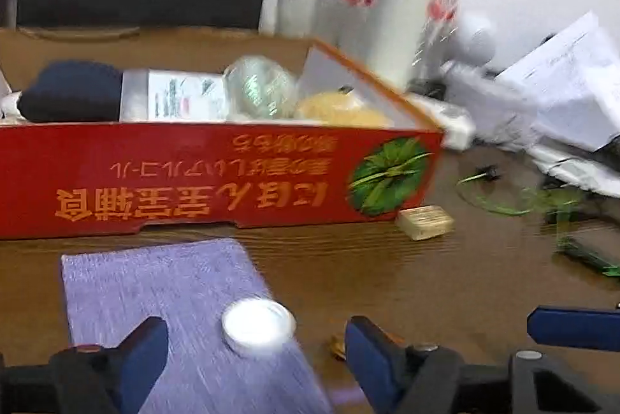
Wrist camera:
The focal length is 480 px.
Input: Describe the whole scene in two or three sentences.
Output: A red cardboard box with upside-down yellow lettering and a green picture sits on a brown tabletop, holding a dark item, a white packet and a few other things. In front of it lie a purple-blue cloth with a round white object on it and a small tan block. Cables and crumpled white material clutter the right side, and dark gripper parts show along the bottom edge.
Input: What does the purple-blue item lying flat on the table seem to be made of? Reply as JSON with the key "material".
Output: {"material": "fabric"}
Input: width check, the object near (259, 325) vs 5 centimeters: is it wider
Return a boolean.
Output: False
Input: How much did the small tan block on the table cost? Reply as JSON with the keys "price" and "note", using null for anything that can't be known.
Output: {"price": null, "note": "The price can't be told from the photo."}
